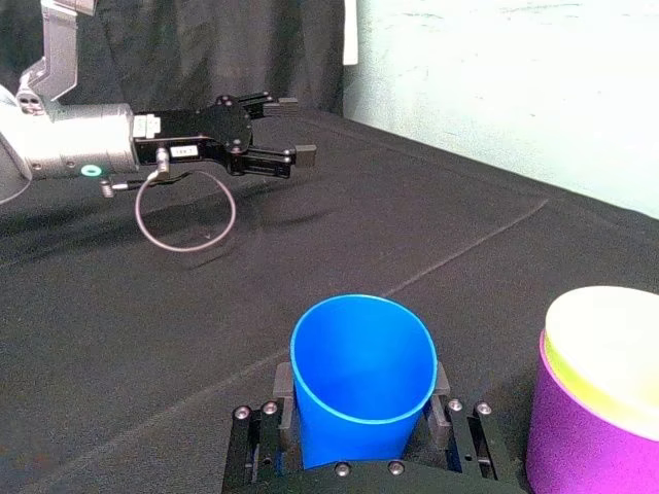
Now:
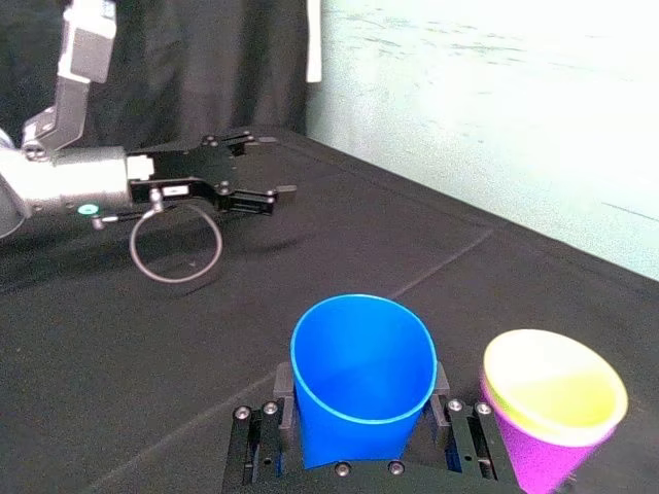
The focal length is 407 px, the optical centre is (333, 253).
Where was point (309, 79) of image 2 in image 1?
[345, 61]
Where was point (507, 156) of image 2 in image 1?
[564, 129]
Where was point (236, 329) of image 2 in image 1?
[247, 303]
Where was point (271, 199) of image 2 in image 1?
[287, 158]
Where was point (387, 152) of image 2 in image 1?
[429, 135]
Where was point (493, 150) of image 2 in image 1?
[548, 124]
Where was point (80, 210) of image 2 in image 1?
[83, 171]
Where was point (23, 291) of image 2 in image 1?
[35, 263]
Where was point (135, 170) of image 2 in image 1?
[141, 129]
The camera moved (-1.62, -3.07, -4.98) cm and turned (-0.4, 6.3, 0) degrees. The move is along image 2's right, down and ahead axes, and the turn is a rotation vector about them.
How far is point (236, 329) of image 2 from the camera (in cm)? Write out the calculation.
Match in image 1: (247, 303)
Lens distortion: small
Corrected for the turn = (247, 303) rotated by (0.4, -6.3, 0) degrees = (199, 302)
Disparity in x = 199 - 236 = -37 px
Pixels from centre = 199 - 333 = -134 px
Depth = (focal length * move right - pixels from centre * move ahead) / disparity = (407 * (-1.62) - (-134) * (-4.98)) / (-37) = (-659.34 - 667.32) / (-37) = -1326.66 / (-37) = 35.9 cm
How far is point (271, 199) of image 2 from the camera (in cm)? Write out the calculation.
Match in image 1: (287, 158)
Lens distortion: small
Corrected for the turn = (287, 158) rotated by (0.4, -6.3, 0) degrees = (241, 153)
Disparity in y = 153 - 199 = -46 px
Pixels from centre = 153 - 253 = -100 px
Depth = (focal length * move down - pixels from centre * move ahead) / disparity = (407 * (-3.07) - (-100) * (-4.98)) / (-46) = (-1249.49 - 498) / (-46) = -1747.49 / (-46) = 38.0 cm
